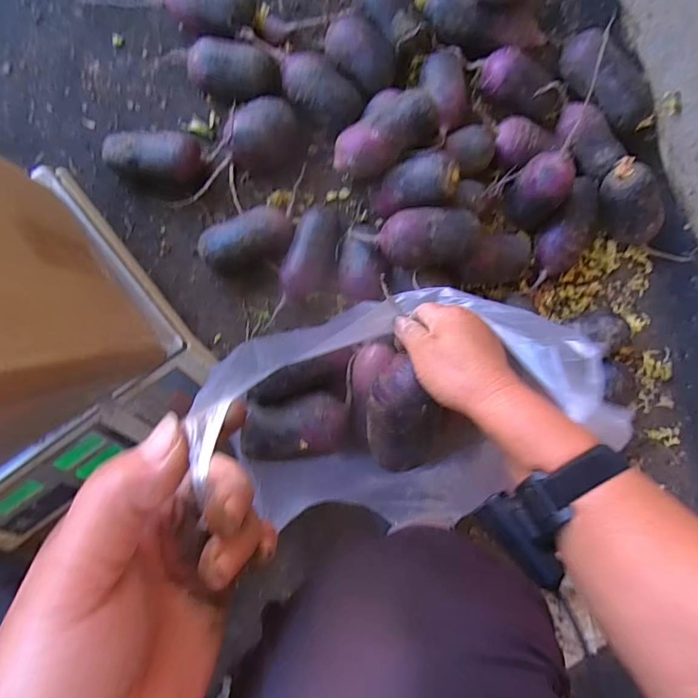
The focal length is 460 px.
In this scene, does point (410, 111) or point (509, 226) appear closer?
point (410, 111)

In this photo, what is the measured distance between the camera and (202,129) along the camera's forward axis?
0.580 m

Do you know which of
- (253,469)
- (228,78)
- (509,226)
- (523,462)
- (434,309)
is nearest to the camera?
(523,462)

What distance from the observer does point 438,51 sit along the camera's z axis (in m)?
0.574

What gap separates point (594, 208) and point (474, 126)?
19.1 centimetres

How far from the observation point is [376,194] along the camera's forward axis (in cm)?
55.9

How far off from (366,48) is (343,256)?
247 mm

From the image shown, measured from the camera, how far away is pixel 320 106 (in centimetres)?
54.6

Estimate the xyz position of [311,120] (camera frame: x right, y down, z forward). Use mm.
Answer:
(-48, -292, 582)

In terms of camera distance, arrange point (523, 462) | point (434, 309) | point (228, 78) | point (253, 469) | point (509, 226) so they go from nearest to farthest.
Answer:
point (523, 462), point (434, 309), point (253, 469), point (228, 78), point (509, 226)

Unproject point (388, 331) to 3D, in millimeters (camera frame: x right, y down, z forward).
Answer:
(35, -16, 412)

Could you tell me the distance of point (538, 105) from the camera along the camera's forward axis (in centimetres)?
58.9

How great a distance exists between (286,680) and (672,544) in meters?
0.223

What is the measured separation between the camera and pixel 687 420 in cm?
67.2

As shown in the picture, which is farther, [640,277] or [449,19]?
[640,277]

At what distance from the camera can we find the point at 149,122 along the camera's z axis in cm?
57.5

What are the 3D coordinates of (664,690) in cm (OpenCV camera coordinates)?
(16.9, 18.3, 24.4)

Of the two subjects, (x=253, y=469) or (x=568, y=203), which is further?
(x=568, y=203)

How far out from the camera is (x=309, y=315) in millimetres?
614

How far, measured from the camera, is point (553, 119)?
620 mm

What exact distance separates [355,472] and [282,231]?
0.300 meters

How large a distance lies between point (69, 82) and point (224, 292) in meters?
0.312

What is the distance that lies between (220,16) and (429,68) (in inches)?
9.99
